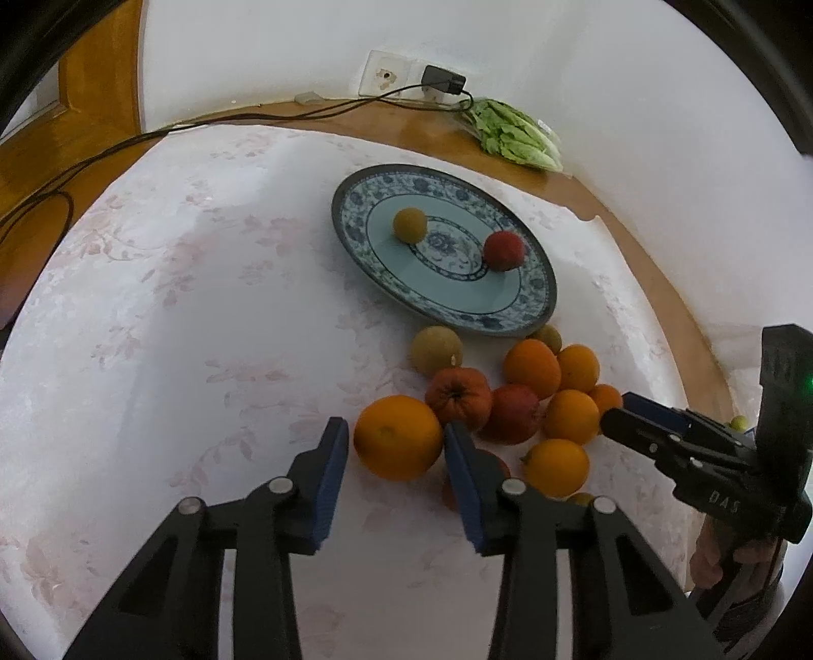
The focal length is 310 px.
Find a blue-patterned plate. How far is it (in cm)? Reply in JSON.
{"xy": [351, 229], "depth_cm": 18.7}
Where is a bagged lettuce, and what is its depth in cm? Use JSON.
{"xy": [513, 135], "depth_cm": 38.7}
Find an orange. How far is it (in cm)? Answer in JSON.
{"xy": [398, 450], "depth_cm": 10.6}
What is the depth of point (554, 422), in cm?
15.1
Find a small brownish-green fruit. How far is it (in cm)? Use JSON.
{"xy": [409, 224], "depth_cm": 19.0}
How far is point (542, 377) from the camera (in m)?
0.15
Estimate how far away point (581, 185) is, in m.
0.53
